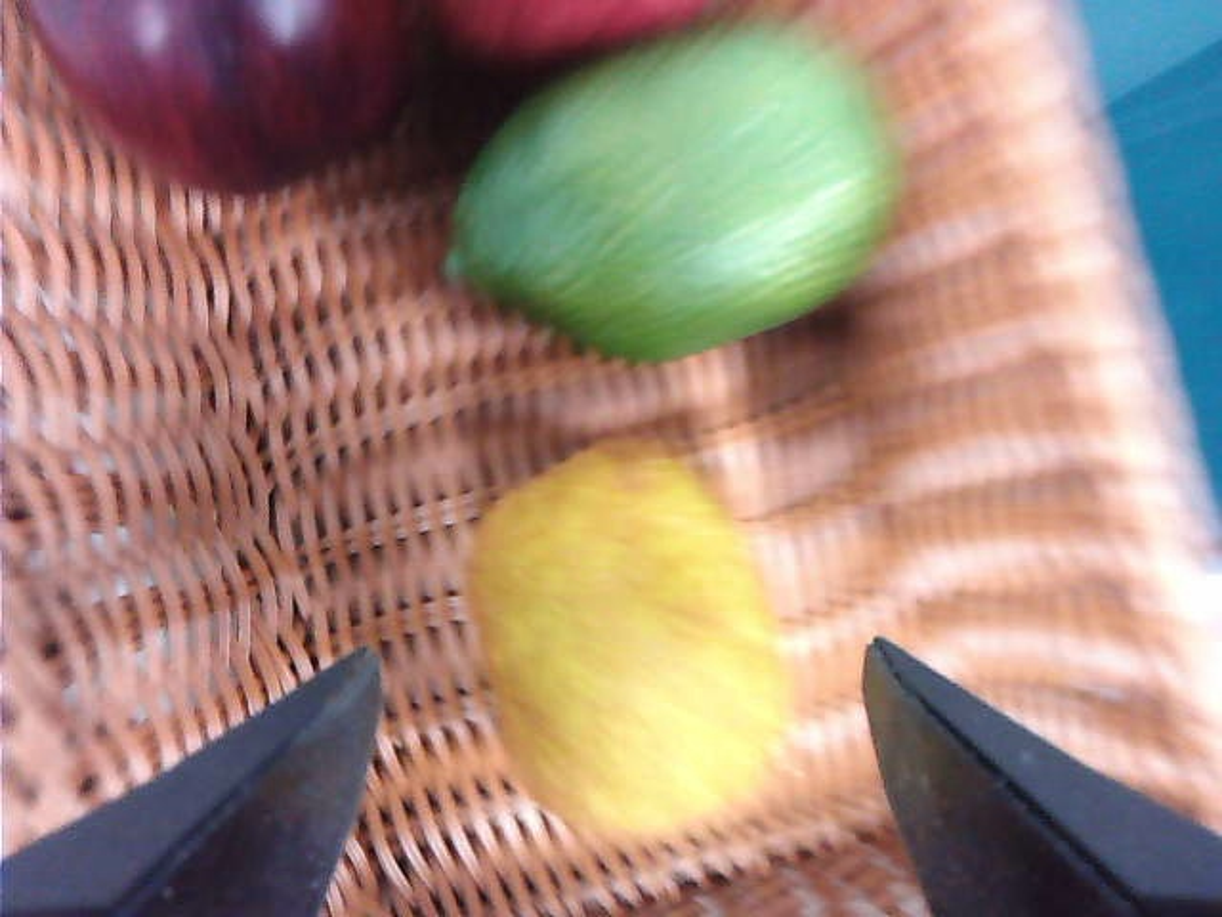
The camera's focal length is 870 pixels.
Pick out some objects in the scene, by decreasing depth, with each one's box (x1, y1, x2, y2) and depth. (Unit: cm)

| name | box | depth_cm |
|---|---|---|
| wicker basket | [0, 0, 1222, 915] | 18.7 |
| yellow fruit | [470, 441, 790, 837] | 14.9 |
| green fruit | [449, 23, 897, 359] | 14.8 |
| red fruit | [25, 0, 411, 191] | 14.4 |

